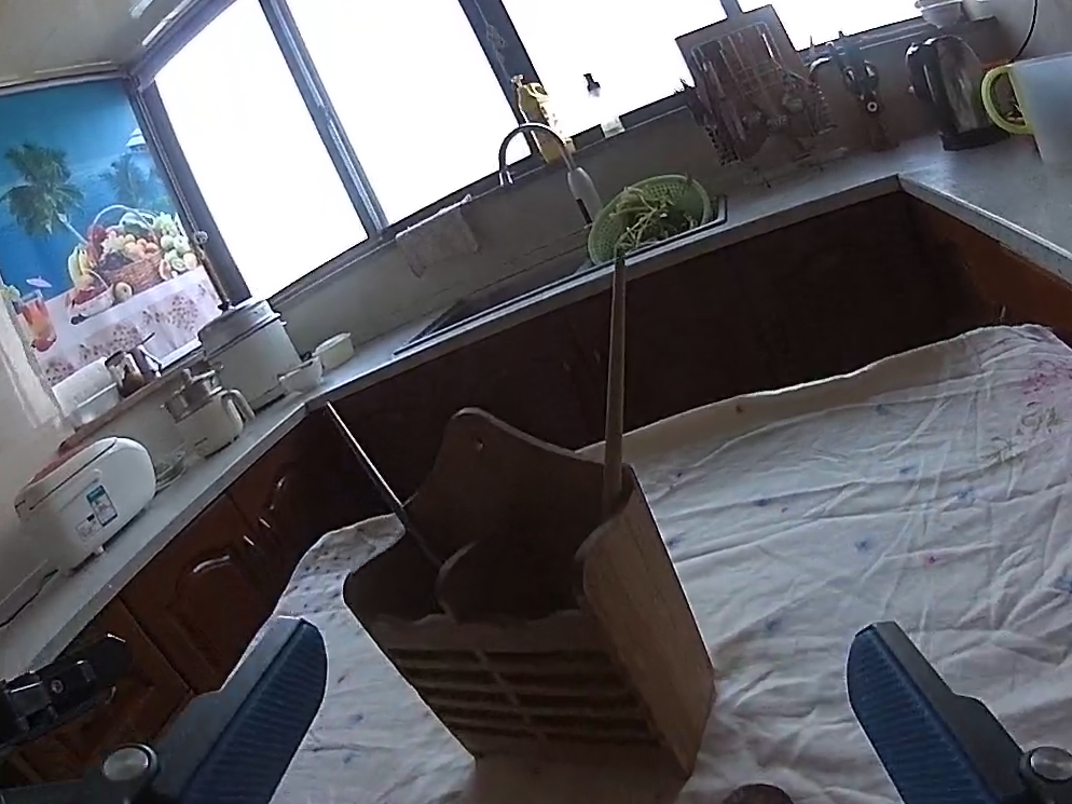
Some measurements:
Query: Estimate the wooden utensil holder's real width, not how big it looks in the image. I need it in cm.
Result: 18.4 cm
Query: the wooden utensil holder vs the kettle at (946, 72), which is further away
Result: the kettle
